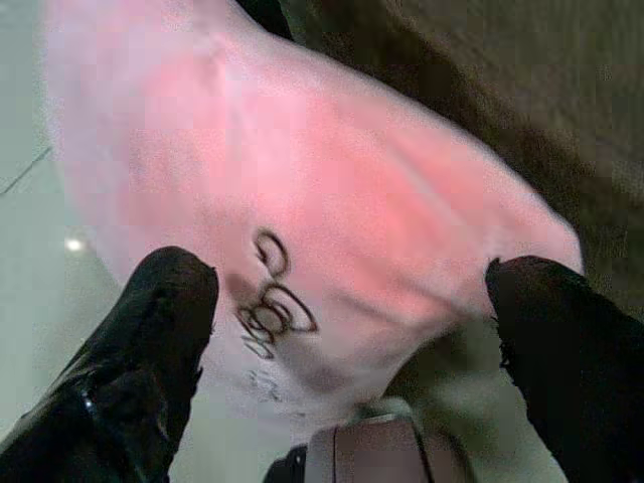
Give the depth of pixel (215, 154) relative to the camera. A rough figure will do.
Seen from the camera, pixel (215, 154) lies at a depth of 0.12 m.

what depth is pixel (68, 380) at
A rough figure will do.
Along the camera's viewing axis, pixel (68, 380) is 0.06 m out.

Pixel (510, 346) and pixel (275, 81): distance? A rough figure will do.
distance from pixel (510, 346) to pixel (275, 81) is roughly 0.09 m

